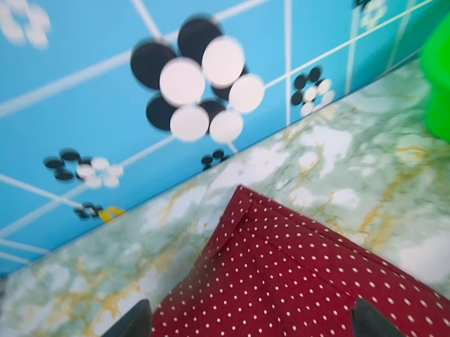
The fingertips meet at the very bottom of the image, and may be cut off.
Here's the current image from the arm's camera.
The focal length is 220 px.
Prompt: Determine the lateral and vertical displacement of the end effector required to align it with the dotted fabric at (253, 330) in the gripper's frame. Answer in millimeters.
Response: 7 mm to the right, 147 mm down

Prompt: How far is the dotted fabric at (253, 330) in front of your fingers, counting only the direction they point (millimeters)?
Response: ~84 mm

